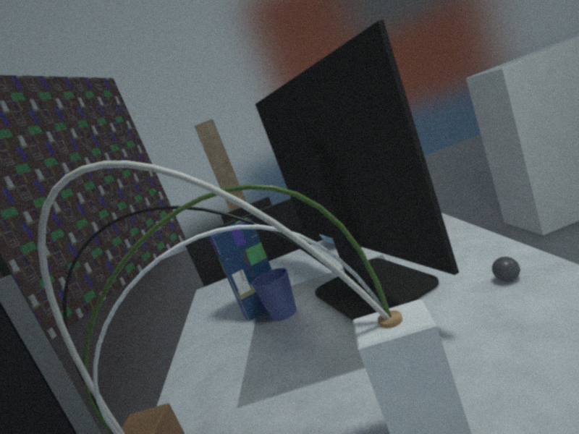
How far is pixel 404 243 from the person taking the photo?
1.955 feet

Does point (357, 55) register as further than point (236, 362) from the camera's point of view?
No

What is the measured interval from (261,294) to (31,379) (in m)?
1.607

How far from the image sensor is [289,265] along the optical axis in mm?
1093

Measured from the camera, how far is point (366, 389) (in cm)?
52.6

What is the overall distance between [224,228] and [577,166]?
2.393 meters

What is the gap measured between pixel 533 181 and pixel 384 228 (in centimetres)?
188.9

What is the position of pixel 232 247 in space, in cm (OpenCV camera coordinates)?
(-11.6, 6.1, 82.4)

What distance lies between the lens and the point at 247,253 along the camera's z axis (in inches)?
32.95

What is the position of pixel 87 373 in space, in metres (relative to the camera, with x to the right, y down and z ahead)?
(-0.205, 0.159, 0.410)

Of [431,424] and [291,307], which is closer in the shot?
[431,424]

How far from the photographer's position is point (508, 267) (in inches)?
24.45

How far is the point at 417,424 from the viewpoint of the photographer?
38.6 cm

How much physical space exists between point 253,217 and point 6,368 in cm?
139.6

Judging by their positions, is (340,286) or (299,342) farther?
(340,286)

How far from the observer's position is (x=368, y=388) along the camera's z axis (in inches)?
20.72

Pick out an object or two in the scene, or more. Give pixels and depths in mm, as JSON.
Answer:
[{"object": "ball", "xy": [506, 269], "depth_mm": 622}, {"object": "monitor", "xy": [360, 170], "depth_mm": 622}, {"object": "cup", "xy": [276, 293], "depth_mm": 774}, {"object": "box", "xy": [242, 265], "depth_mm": 835}]

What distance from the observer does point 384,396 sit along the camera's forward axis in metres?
0.381
